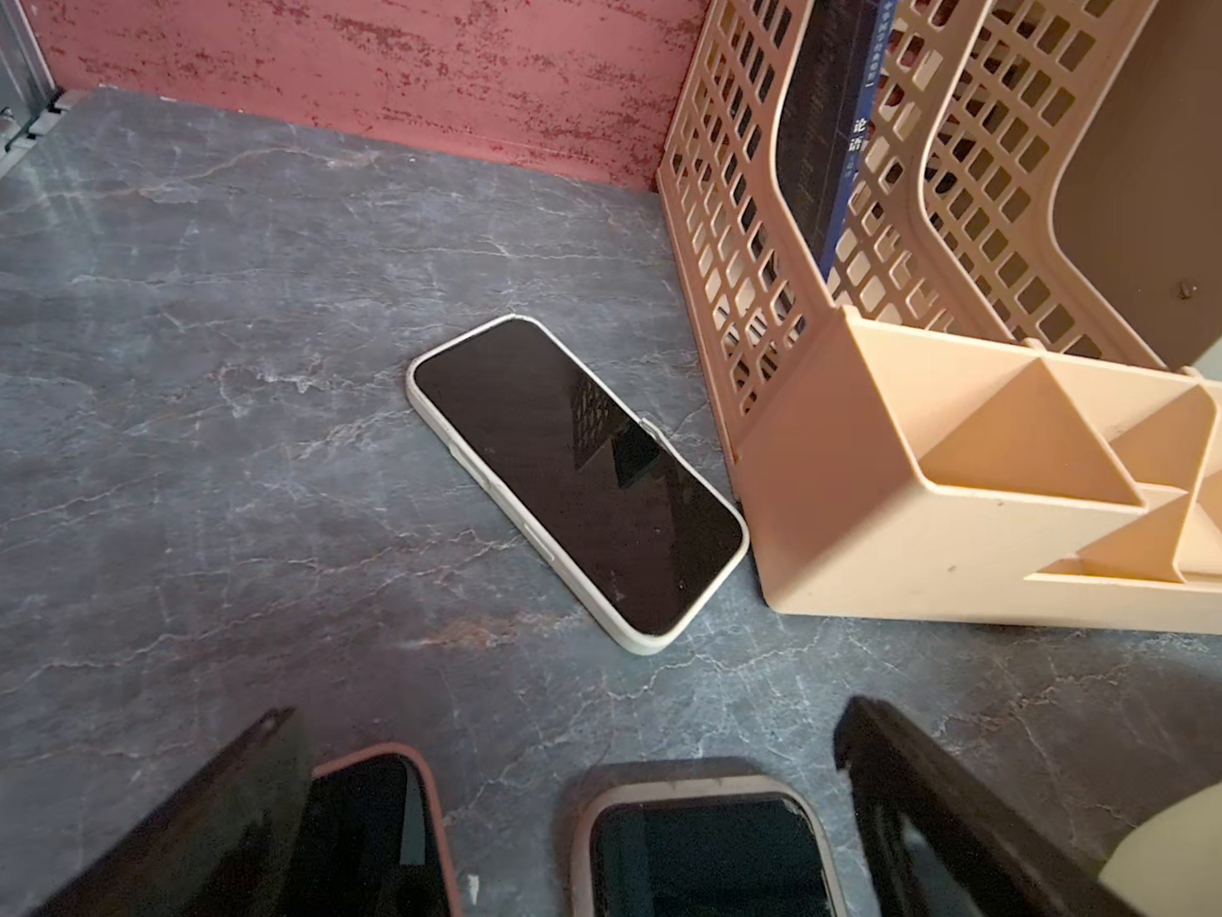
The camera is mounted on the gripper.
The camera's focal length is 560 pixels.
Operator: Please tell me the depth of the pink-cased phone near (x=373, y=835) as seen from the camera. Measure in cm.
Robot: Roughly 14.6 centimetres.
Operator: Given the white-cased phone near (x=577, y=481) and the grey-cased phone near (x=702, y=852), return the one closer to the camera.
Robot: The grey-cased phone.
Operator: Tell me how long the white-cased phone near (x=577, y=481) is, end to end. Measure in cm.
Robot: close to 15.4 centimetres
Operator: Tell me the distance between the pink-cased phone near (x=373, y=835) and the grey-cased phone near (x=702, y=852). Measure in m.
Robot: It comes to 0.092 metres.
